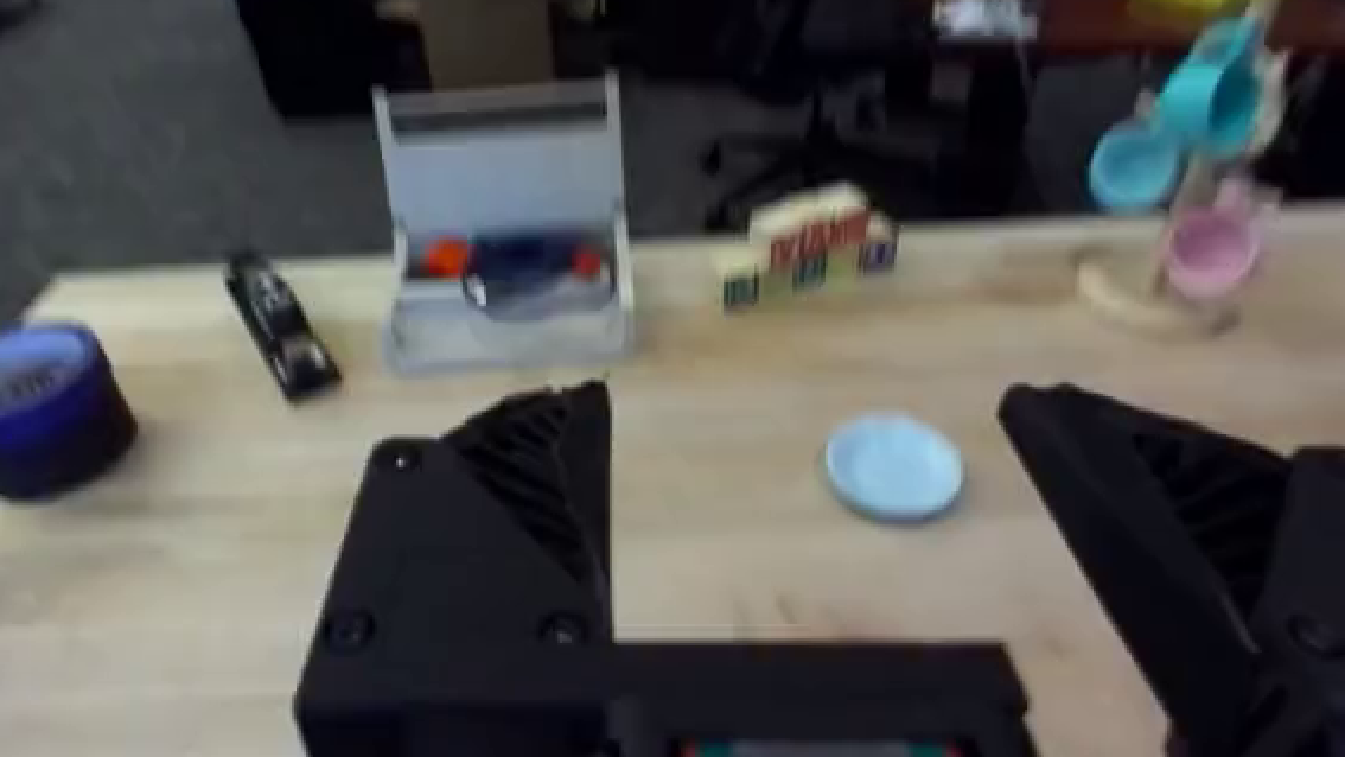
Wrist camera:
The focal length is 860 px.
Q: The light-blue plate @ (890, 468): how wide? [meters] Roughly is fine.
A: 0.08 meters
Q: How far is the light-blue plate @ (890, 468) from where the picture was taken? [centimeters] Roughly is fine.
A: 53 centimeters
